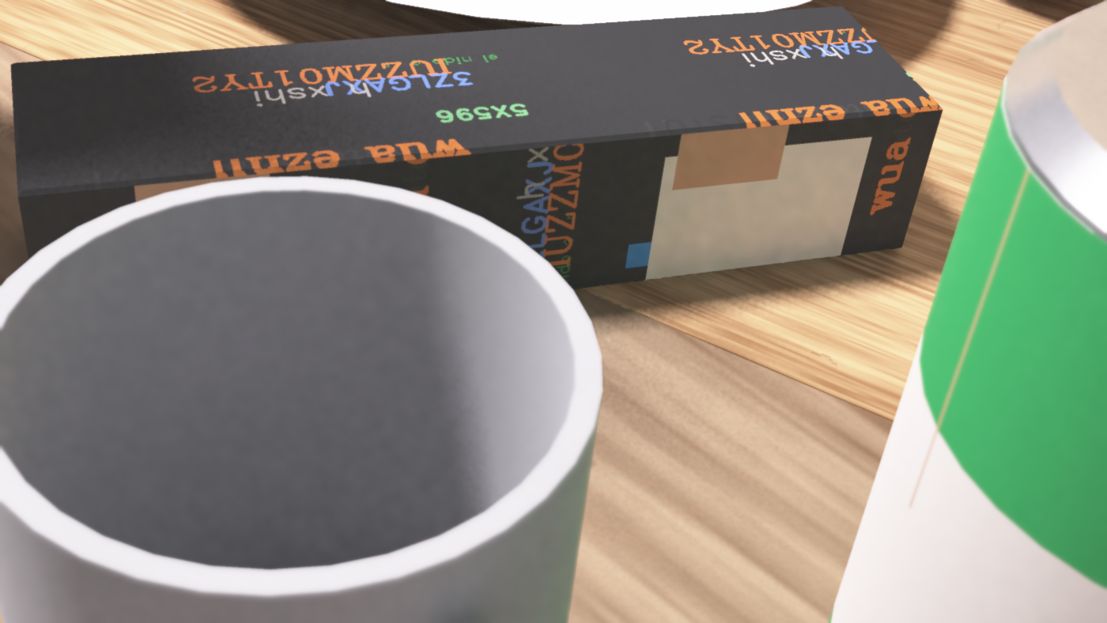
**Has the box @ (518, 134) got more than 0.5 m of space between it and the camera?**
Nope.

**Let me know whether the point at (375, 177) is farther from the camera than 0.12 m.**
Yep.

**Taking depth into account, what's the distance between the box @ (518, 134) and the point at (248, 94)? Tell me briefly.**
It's about 0.052 m.

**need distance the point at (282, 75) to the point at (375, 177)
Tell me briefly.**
The distance is about 0.035 m.

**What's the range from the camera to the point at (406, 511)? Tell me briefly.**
0.215 m or so.

